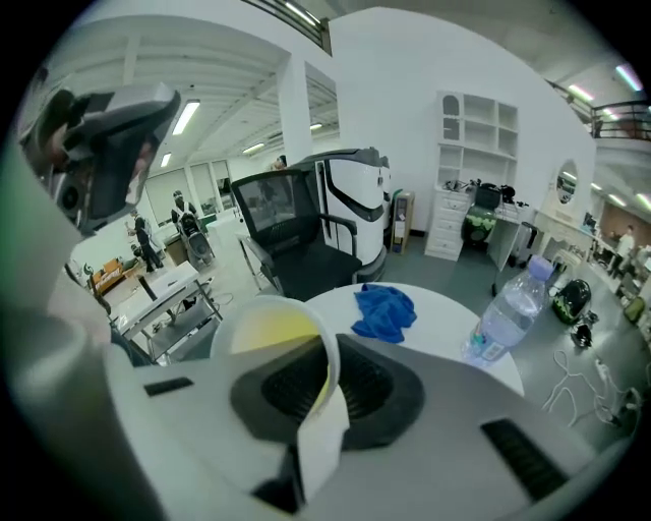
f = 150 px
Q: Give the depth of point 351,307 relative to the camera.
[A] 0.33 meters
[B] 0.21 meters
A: [A] 0.33 meters
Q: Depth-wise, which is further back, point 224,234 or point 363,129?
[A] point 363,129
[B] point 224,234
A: [B] point 224,234
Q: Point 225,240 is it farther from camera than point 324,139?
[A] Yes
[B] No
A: [B] No
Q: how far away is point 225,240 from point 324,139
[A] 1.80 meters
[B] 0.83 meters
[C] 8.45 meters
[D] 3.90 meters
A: [D] 3.90 meters
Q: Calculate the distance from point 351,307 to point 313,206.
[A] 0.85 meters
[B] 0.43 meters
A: [A] 0.85 meters
